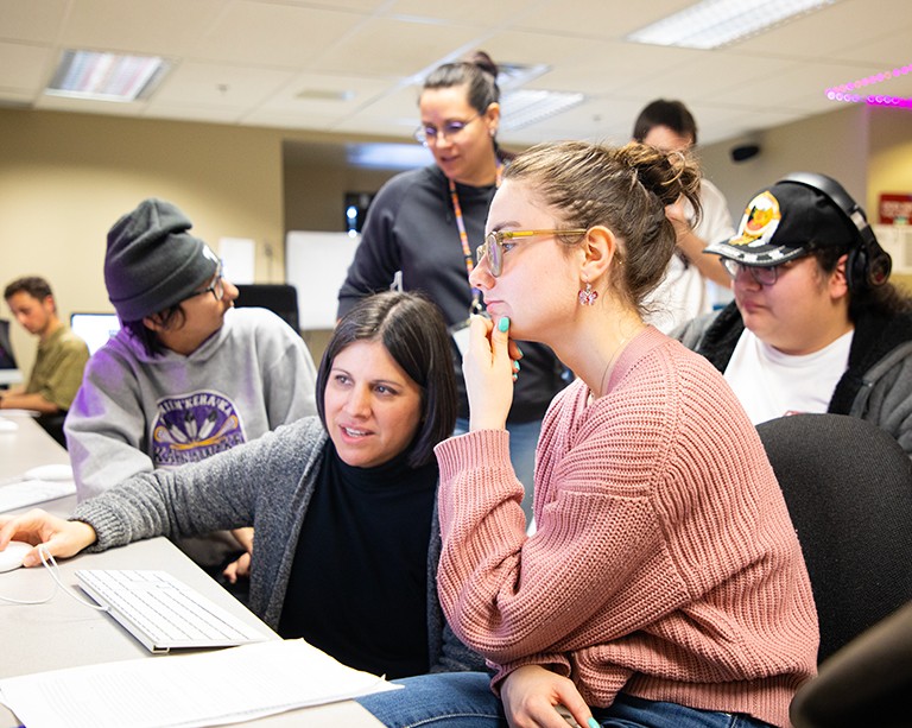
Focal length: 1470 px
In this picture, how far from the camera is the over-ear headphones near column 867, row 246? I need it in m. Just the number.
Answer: 2.457
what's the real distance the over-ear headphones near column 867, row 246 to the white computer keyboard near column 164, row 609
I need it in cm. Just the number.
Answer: 130.8
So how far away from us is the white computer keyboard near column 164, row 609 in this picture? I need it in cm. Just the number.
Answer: 187.7
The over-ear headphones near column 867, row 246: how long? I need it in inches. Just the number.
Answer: 8.6
